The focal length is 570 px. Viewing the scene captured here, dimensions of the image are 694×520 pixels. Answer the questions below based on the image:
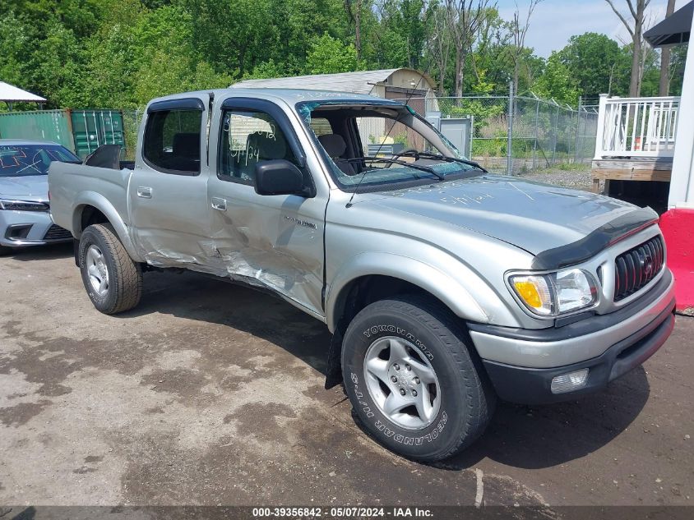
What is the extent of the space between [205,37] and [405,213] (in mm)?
33379

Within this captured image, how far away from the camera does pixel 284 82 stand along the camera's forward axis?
73.7 feet

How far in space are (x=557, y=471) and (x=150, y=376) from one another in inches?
113

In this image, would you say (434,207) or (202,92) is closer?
(434,207)

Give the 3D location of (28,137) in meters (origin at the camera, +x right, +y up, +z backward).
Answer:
(-11.48, 4.41, -20.43)

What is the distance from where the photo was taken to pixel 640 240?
313 centimetres

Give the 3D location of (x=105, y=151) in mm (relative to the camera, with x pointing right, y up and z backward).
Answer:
(-2428, 1092, -5705)

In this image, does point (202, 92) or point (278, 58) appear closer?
point (202, 92)

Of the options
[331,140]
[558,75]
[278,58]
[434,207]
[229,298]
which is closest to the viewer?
[434,207]

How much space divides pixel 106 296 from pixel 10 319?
1.00m

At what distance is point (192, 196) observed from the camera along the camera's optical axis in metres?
4.30

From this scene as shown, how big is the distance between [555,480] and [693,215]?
371cm

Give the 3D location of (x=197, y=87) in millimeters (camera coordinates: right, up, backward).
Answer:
(-6277, 7262, -23855)

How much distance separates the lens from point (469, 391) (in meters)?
2.74

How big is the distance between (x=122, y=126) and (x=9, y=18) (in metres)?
15.3

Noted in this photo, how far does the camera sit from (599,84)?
78.7 m

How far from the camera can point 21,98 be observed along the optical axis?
20882mm

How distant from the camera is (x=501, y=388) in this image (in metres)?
2.66

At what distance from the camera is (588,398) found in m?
3.81

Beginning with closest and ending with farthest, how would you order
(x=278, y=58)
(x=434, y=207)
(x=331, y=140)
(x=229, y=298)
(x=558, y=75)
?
(x=434, y=207) < (x=331, y=140) < (x=229, y=298) < (x=278, y=58) < (x=558, y=75)

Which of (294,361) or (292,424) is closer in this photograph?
(292,424)

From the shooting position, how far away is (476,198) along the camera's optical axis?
3.37 metres

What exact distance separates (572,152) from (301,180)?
2091cm
